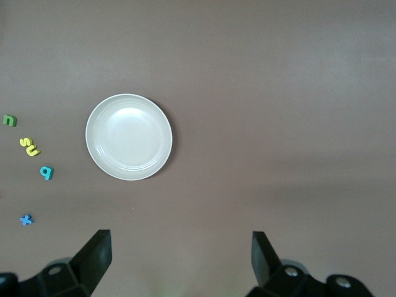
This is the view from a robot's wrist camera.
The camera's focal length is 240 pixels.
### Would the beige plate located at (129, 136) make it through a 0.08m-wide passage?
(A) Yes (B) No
(B) No

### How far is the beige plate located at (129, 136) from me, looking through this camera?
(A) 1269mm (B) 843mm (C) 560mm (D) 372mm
(C) 560mm

